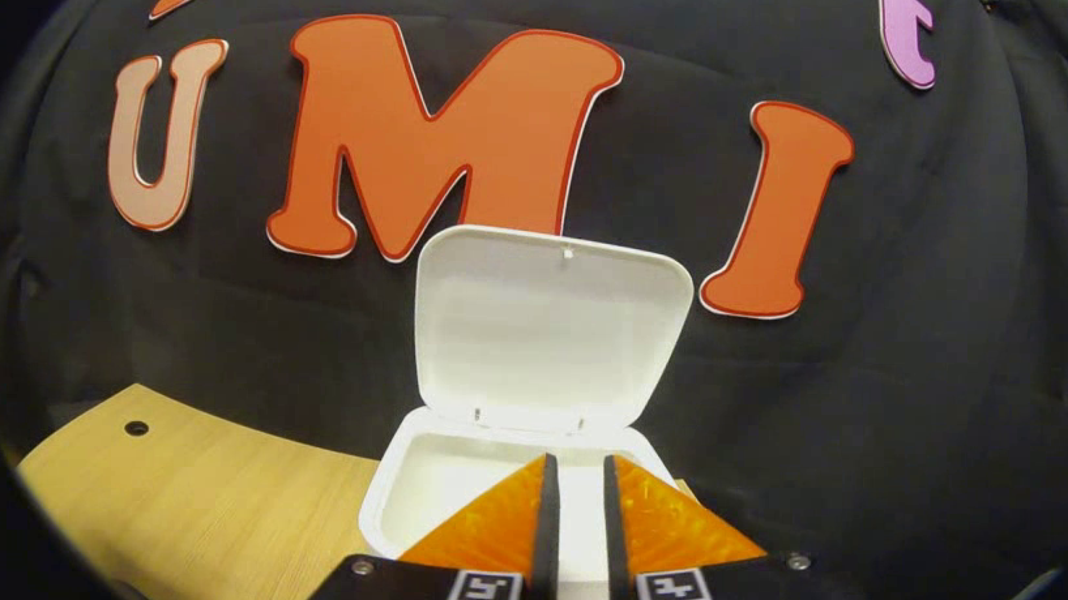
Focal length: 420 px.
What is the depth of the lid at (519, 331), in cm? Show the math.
Real size ≈ 20.9 cm
Opposite edges: (415, 318), (671, 350)
Apparent size = sqrt((671 - 415)^2 + (350 - 318)^2) = 258 px
Distance from the camera = focal length * real size / apparent size = 420 * 20.9 / 258 = 34.0 cm
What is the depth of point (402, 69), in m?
0.352
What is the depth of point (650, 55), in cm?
38.8
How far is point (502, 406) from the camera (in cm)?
35.0
